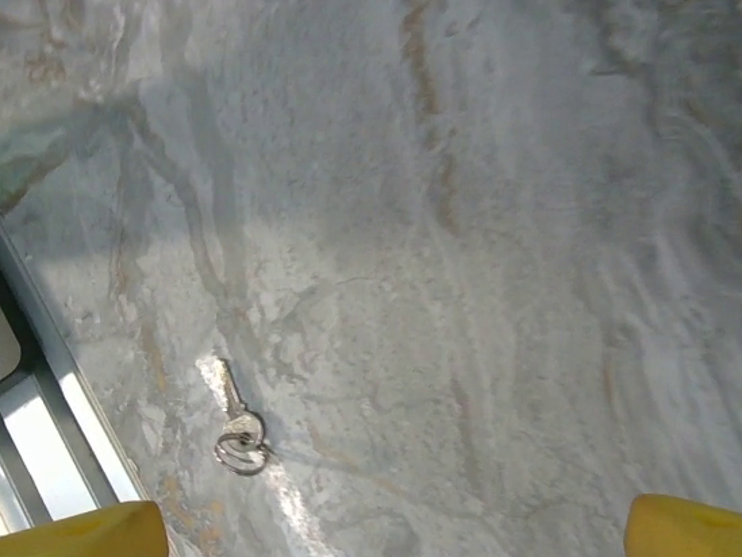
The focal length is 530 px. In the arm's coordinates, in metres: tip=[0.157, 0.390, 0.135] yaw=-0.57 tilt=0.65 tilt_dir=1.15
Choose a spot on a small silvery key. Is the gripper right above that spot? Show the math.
Small silvery key: at (233, 407)
Spot straight below the gripper: (430, 469)
Offset right in the picture: about -0.081 m
Offset up in the picture: about 0.024 m
Picture right, in the arm's axes = (cos(yaw), sin(yaw)) = (cos(-0.57), sin(-0.57)) = (0.842, -0.540)
Picture up, in the arm's axes = (-sin(yaw), cos(yaw)) = (0.540, 0.842)
Move = offset right * picture right + offset up * picture up = -0.081 * (0.842, -0.540) + 0.024 * (0.540, 0.842) = (-0.055, 0.064) m
Target = tip + move = (0.157, 0.390) + (-0.055, 0.064) = (0.102, 0.454) m
Distance to move = sqrt((-0.055)^2 + 0.064^2) = 0.084 m
Lined up (within 0.02 m)? 0.084 >= 0.02, so no
